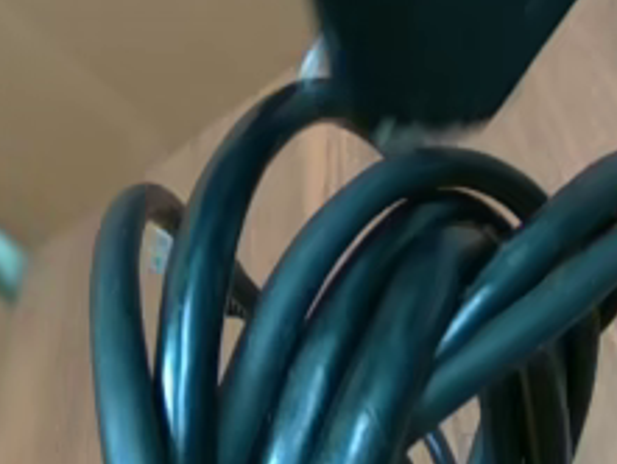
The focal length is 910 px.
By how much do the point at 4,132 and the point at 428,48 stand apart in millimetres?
854

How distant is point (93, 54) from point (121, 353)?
0.781 metres

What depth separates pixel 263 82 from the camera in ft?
2.815

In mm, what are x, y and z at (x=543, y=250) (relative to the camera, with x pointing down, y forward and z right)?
(2, 97, 24)

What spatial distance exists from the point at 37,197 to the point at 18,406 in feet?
0.778

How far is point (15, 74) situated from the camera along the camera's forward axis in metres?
0.830

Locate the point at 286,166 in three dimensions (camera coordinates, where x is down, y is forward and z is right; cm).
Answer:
(-5.3, 75.4, -2.0)

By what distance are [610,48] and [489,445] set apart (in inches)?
20.66

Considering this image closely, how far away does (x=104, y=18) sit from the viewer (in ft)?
2.623

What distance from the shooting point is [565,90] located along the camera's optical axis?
1.976ft

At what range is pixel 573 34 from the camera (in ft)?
2.065

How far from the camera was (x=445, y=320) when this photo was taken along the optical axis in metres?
0.088

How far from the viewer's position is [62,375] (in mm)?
780

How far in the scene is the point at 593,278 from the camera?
95 mm

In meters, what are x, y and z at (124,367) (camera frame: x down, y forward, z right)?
(0.012, 0.081, -0.017)

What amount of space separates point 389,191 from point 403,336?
25mm

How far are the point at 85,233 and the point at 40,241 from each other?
8.2 cm

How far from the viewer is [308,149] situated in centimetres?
75.3
